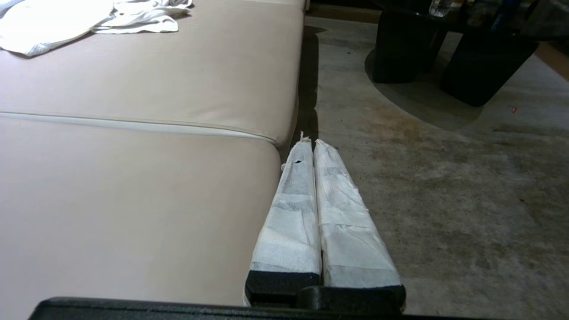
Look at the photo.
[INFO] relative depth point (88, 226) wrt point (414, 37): -96.2 cm
